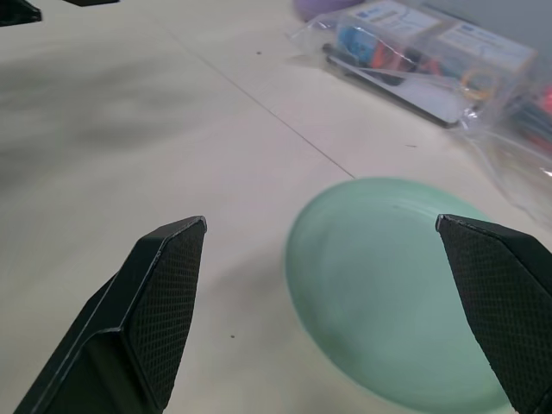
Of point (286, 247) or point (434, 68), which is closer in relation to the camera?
point (286, 247)

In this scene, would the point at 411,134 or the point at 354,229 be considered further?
the point at 411,134

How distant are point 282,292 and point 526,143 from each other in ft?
1.022

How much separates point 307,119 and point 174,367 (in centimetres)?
37.0

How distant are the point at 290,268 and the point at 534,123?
329 millimetres

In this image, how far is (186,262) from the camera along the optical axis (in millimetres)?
84

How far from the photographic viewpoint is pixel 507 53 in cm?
45.5

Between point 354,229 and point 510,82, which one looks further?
point 510,82

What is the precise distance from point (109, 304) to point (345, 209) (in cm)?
26.5

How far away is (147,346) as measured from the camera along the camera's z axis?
63mm

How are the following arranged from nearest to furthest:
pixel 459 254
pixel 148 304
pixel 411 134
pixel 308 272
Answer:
1. pixel 148 304
2. pixel 459 254
3. pixel 308 272
4. pixel 411 134

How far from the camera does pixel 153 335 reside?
0.066m

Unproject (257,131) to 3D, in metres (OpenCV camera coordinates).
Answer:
(-0.016, -0.085, 0.386)

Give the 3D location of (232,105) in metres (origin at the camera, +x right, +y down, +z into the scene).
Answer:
(-0.048, -0.123, 0.415)

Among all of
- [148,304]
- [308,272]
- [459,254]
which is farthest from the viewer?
[308,272]

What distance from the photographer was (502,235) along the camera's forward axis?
7.4 cm

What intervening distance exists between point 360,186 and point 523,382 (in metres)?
0.258

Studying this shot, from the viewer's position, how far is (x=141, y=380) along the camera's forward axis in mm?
62

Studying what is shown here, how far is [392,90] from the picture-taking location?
447mm

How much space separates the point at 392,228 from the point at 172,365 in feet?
0.859

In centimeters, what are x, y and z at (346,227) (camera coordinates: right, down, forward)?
(6.5, 1.8, 29.6)

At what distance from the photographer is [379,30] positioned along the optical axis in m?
0.454

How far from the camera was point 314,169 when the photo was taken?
0.353 m
